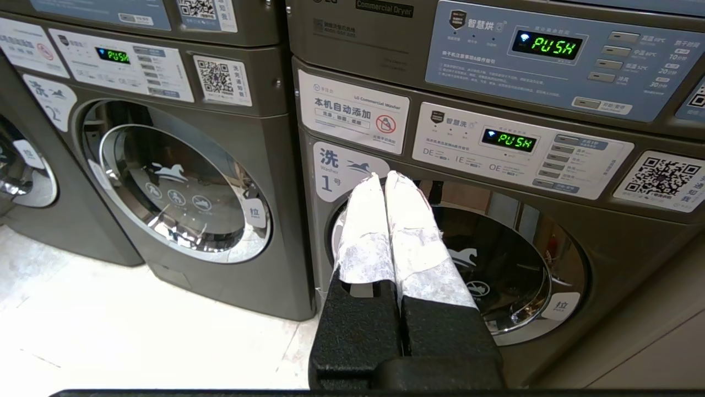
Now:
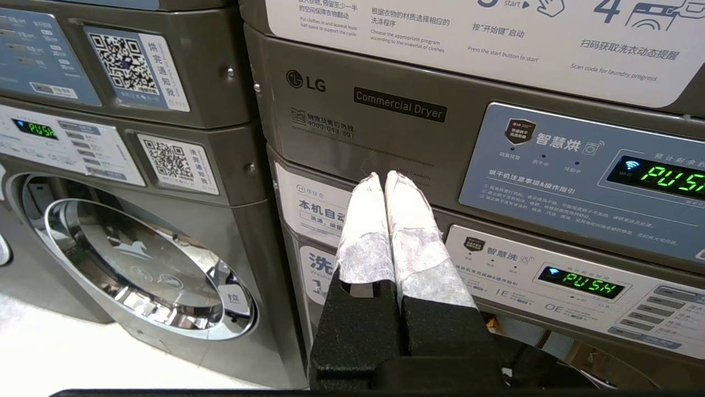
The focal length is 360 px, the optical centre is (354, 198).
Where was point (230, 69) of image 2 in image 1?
[268, 0]
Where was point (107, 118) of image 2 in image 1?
[172, 41]
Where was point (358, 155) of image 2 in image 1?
[358, 51]
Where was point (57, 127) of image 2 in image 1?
[131, 52]
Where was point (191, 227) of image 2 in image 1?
[226, 140]
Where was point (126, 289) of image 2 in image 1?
[157, 219]
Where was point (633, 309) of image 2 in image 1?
[545, 159]
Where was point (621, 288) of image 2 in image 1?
[534, 140]
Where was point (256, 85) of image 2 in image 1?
[288, 7]
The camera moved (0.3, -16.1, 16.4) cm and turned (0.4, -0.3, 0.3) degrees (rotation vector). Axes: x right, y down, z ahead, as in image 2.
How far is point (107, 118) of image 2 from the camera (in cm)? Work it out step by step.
In image 1: (172, 41)
Lens distortion: small
Without the rotation = (172, 41) rotated by (-0.4, 0.3, -0.3) degrees = (174, 45)
Shift in y = 45 - 118 = -73 px
Pixels from centre = 45 - 198 = -153 px
Depth = (focal length * move down - pixels from centre * move ahead) / shift = (360 * (-16.1) - (-153) * 16.4) / (-73) = (-5796 - (-2509.2)) / (-73) = -3286.8 / (-73) = 45.0 cm
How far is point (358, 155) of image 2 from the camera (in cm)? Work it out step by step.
In image 1: (358, 51)
Lens distortion: small
Without the rotation = (358, 51) rotated by (-0.4, 0.3, -0.3) degrees = (359, 54)
Shift in y = 54 - 155 = -101 px
Pixels from centre = 54 - 198 = -144 px
Depth = (focal length * move down - pixels from centre * move ahead) / shift = (360 * (-16.1) - (-144) * 16.4) / (-101) = (-5796 - (-2361.6)) / (-101) = -3434.4 / (-101) = 34.0 cm
